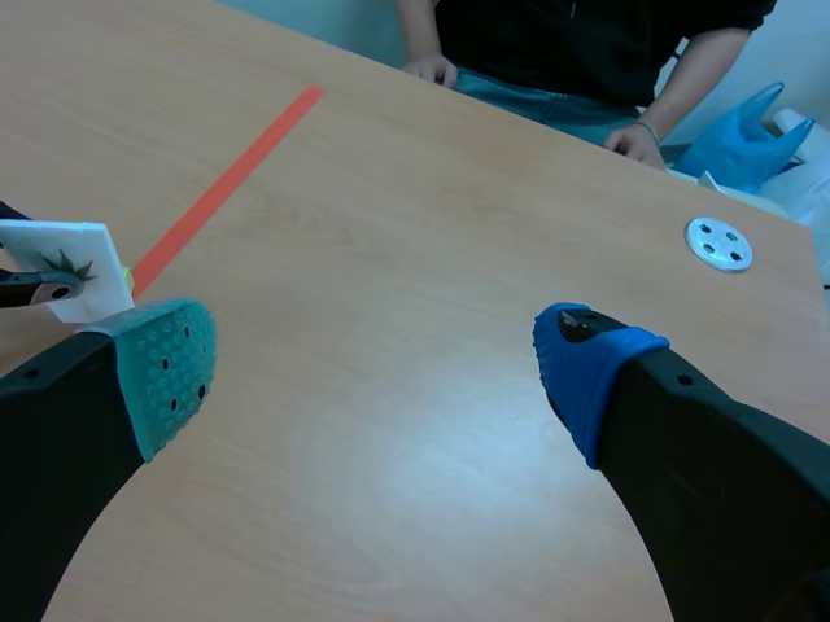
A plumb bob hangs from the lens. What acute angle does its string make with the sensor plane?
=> around 54°
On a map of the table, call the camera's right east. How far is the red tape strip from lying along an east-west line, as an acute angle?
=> around 70°
